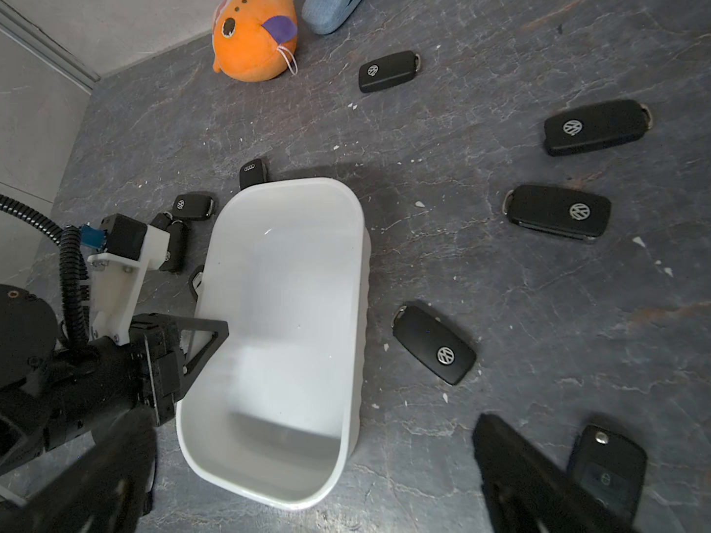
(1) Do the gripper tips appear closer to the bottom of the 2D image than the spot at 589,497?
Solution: No
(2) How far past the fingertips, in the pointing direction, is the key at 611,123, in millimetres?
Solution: ~211 millimetres
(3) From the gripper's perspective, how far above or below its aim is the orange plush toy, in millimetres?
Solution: Up 130 millimetres
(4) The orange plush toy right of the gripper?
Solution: No
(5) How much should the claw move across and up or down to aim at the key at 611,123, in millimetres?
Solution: Right 231 millimetres; up 48 millimetres
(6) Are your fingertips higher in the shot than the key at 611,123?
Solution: No
